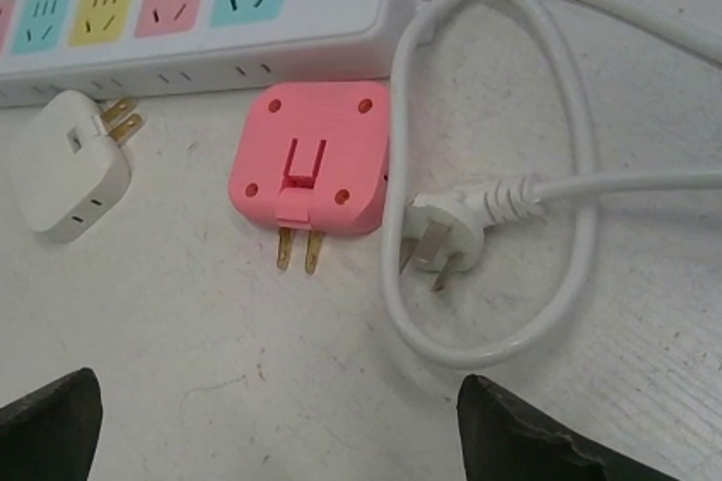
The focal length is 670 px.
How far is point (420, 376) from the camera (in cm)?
23.1
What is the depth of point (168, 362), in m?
0.283
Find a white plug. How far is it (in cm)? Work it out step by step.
Pixel: (72, 168)
Endpoints: (55, 241), (84, 95)
Size in the image = √((84 − 55)² + (241 − 95)²) = 149 px
Actual size ≈ 7.2 cm
Distance = focal length × actual size / size in the image = 670 × 7.2 / 149 = 32.4 cm
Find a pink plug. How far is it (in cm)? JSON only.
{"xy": [313, 157], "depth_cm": 25.0}
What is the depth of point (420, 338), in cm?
22.4
